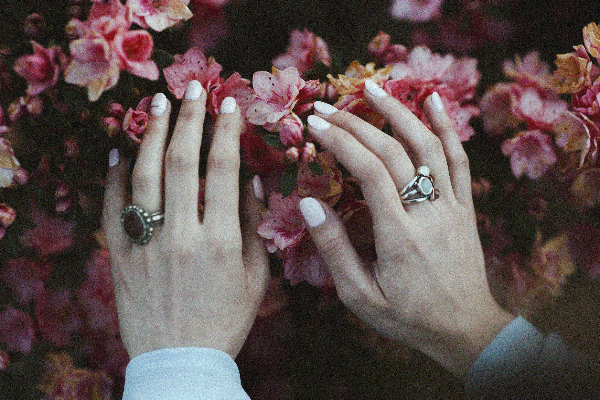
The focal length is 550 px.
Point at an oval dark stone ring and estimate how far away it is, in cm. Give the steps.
Pixel: (139, 223)
Endpoints: (120, 223), (164, 220)
Apparent size = sqrt((164 - 120)^2 + (223 - 220)^2) = 44 px
Physical size ≈ 2.4 cm
Depth = focal length * physical size / apparent size = 550 * 2.4 / 44 = 30.0 cm
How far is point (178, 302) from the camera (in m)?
0.307
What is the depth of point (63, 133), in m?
0.304
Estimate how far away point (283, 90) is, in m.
0.312
